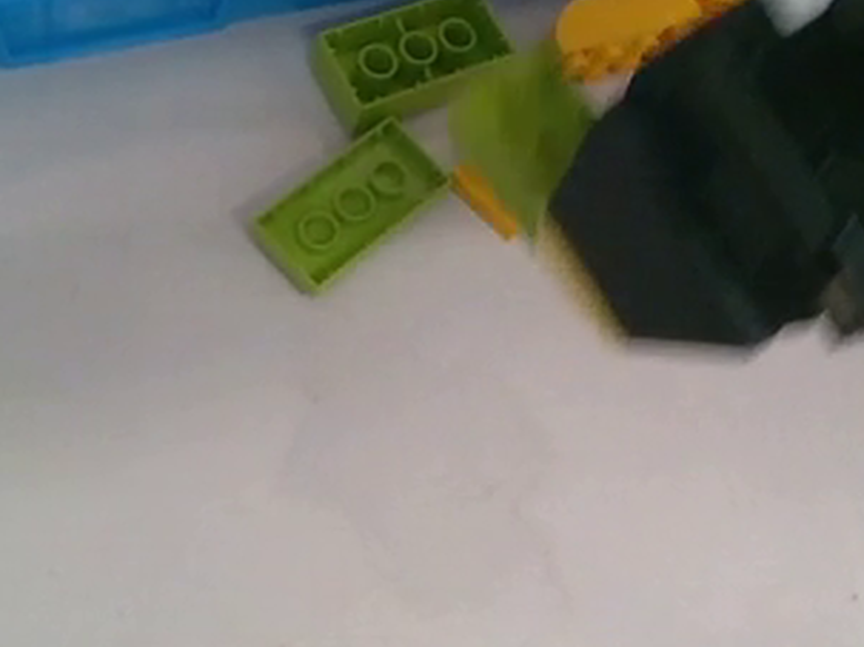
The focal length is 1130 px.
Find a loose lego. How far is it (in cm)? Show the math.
Position in the image: (346, 200)
Edge pixels: (318, 168), (374, 240)
Size in the image = √((374 − 318)² + (240 − 168)²) = 91 px
True size ≈ 3.0 cm
Distance = focal length × true size ÷ size in the image = 1130 × 3.0 ÷ 91 = 37.3 cm
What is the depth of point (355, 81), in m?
0.385
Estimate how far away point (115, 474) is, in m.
0.332
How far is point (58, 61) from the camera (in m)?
0.348
